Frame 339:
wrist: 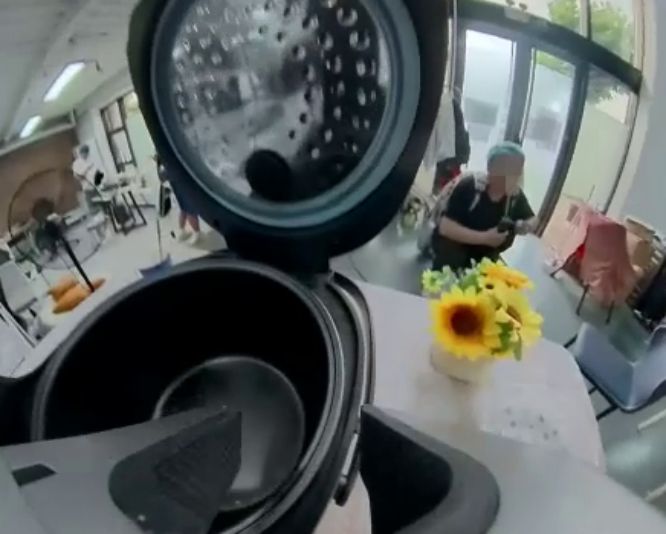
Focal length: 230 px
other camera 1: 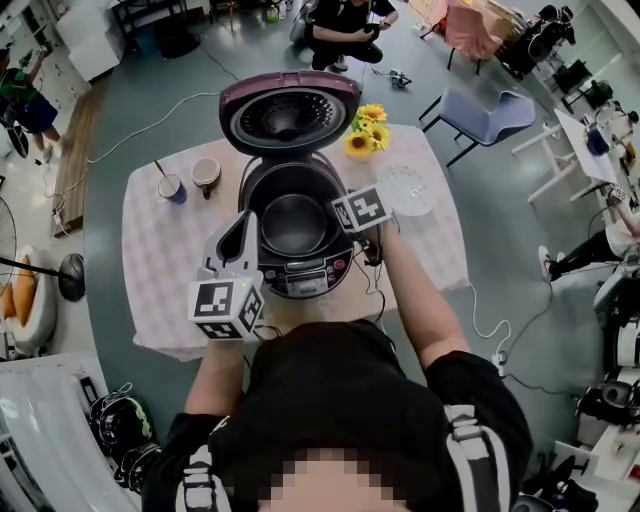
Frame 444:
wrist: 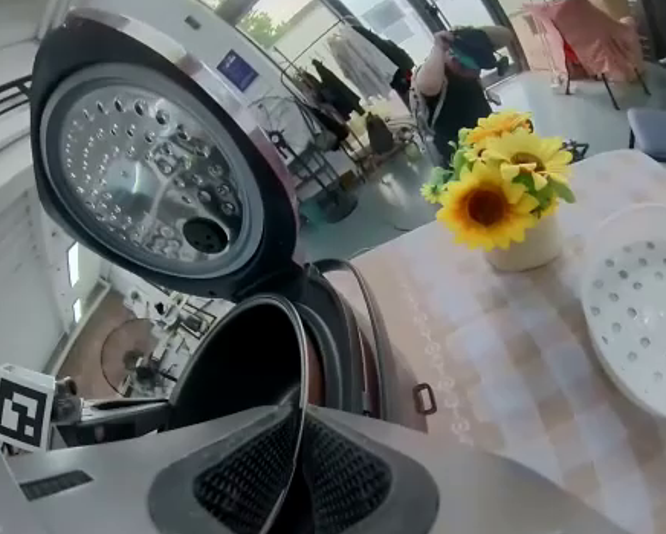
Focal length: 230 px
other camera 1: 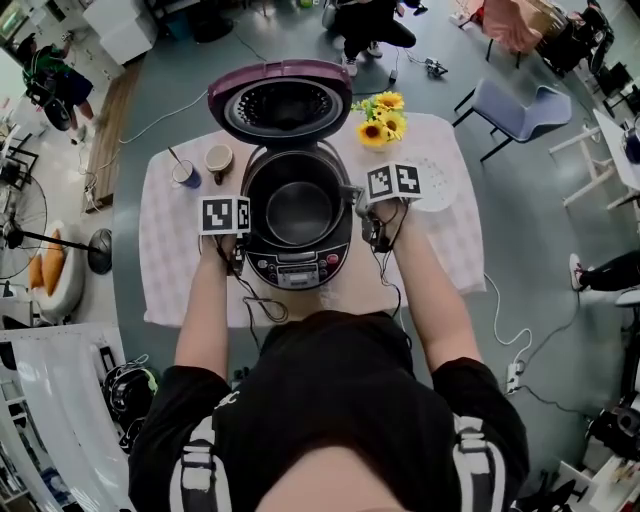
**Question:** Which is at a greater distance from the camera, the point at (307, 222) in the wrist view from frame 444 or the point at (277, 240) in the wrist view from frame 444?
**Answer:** The point at (307, 222) in the wrist view from frame 444

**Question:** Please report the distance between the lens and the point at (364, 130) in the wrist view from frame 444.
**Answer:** 254.2cm

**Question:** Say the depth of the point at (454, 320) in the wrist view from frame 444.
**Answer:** 28.7cm

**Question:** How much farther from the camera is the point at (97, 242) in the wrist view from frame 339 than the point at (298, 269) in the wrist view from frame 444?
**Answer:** 268.0cm

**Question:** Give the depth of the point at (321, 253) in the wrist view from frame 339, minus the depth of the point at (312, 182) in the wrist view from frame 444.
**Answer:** -286.8cm

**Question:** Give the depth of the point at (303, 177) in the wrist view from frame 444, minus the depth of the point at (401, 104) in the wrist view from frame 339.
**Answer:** 288.2cm

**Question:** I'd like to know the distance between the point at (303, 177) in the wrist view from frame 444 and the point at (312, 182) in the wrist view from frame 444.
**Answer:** 15.0cm

